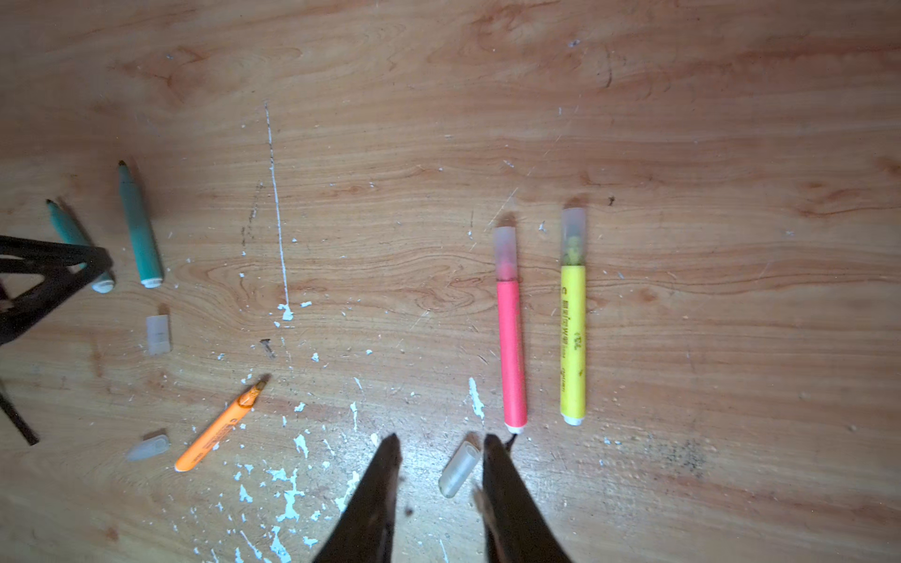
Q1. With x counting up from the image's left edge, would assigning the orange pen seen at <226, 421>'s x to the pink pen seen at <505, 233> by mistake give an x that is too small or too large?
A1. Too small.

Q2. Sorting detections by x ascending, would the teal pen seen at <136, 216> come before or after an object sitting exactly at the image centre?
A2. Before.

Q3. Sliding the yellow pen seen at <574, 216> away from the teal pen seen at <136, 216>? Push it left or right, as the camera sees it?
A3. Right.

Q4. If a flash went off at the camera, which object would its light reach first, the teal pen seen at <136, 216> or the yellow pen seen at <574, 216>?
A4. The yellow pen.

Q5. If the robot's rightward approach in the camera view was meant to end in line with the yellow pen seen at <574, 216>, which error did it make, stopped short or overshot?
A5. Stopped short.

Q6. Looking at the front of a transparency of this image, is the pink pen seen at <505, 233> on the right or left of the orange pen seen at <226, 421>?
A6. Right.

